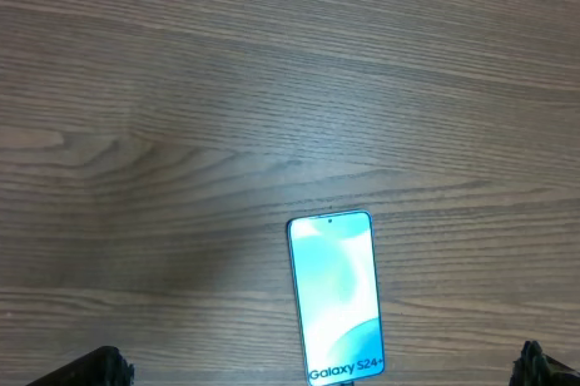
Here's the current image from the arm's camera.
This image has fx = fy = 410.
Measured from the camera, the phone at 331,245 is 36.2 cm away.
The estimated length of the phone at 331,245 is 15.7 cm.
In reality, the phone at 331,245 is 7.4 cm wide.
